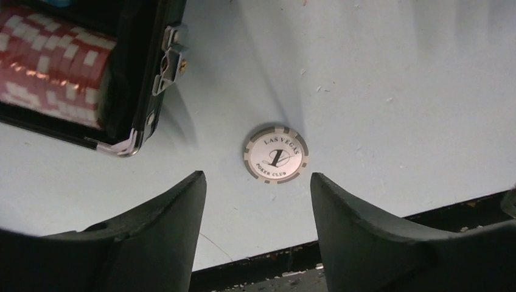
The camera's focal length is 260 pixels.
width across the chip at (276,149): 40 mm.
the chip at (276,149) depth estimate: 163 mm.
